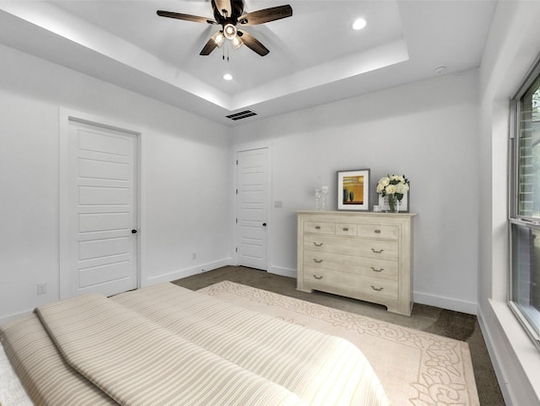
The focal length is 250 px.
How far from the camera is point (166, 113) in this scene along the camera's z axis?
383 cm

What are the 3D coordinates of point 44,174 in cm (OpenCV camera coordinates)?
(-246, -31, 262)

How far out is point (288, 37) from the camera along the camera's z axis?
8.91 ft

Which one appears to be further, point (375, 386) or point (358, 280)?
point (358, 280)

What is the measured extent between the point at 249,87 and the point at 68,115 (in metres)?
2.41

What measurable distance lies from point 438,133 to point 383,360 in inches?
102

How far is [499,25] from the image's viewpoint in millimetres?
1835

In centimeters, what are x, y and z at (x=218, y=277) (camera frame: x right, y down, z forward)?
(-86, 123, 410)

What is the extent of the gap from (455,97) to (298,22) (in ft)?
6.57

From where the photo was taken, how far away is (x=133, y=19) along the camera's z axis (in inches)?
95.5

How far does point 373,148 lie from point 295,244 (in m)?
1.89

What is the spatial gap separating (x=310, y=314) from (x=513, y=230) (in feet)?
6.29

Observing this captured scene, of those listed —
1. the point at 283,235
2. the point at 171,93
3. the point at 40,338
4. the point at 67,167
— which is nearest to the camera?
the point at 40,338

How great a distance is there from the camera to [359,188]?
11.4 ft

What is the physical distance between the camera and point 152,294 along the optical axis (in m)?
1.76

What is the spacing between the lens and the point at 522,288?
176 centimetres

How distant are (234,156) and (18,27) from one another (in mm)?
3230

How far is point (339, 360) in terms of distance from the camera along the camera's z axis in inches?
41.6

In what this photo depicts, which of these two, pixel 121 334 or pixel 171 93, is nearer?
pixel 121 334

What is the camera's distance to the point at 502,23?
175cm

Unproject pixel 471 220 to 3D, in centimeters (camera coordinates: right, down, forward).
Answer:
(226, 19, 285)

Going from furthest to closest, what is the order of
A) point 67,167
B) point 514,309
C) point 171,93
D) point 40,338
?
1. point 171,93
2. point 67,167
3. point 514,309
4. point 40,338

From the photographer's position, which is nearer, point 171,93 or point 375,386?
point 375,386
